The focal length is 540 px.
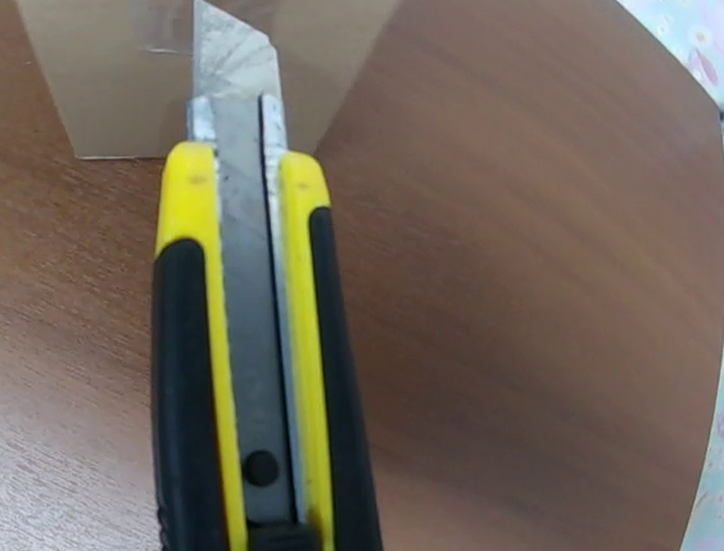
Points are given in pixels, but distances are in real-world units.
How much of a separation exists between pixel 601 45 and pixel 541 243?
0.847ft

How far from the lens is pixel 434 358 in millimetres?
310

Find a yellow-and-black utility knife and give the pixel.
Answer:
(238,366)

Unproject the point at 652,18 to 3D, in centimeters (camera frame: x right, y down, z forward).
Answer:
(38.1, -32.5, 53.8)

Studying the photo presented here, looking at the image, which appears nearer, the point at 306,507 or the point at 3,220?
the point at 306,507

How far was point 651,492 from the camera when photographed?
1.203 ft

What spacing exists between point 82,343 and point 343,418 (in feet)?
0.702

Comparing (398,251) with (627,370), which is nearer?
(398,251)

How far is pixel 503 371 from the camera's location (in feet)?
1.074

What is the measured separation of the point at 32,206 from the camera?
24.3 cm

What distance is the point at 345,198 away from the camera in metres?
0.311

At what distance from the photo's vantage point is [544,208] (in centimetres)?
37.0

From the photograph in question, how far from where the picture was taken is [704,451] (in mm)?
405

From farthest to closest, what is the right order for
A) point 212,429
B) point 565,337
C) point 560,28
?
point 560,28 > point 565,337 > point 212,429

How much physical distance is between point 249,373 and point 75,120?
0.654ft

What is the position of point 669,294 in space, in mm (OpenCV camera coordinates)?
(274, 12, 414)

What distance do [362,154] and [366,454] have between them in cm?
26.5

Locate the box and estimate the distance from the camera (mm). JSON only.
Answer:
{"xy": [112, 44], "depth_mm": 165}

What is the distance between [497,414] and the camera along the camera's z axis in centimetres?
32.0
